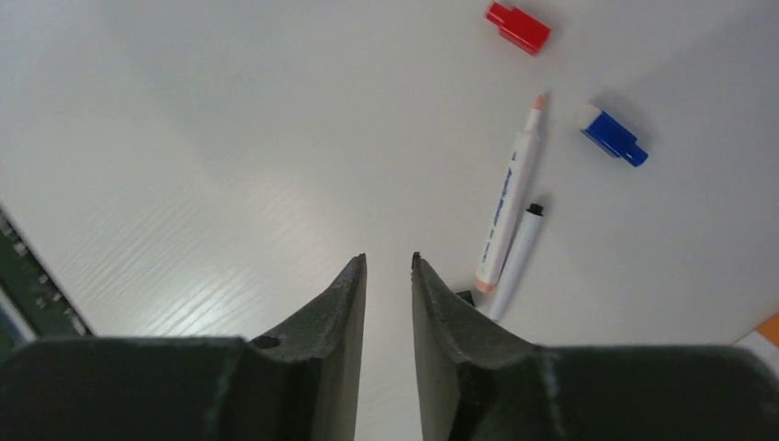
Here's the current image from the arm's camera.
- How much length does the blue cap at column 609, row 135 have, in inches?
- approximately 1.3 in
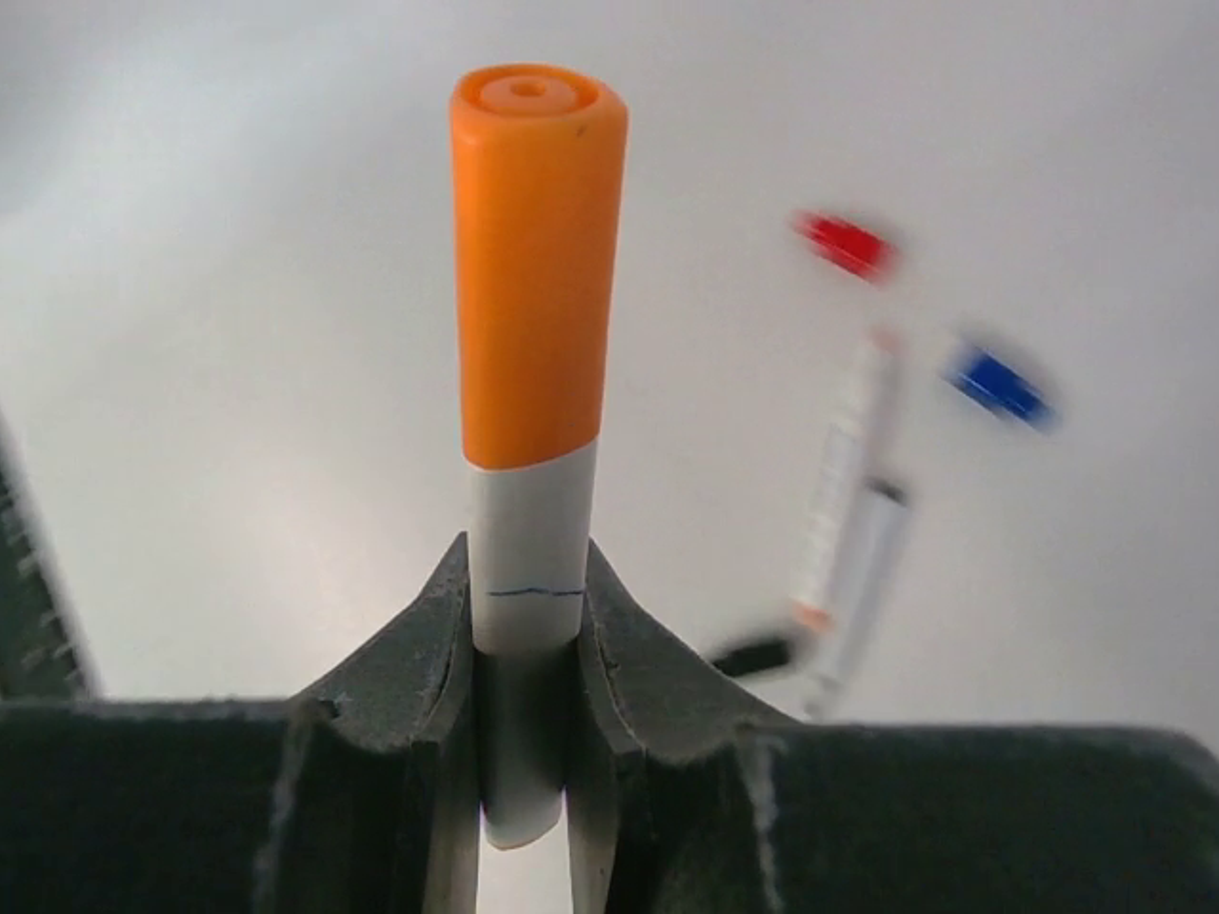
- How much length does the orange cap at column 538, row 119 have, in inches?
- approximately 1.2 in
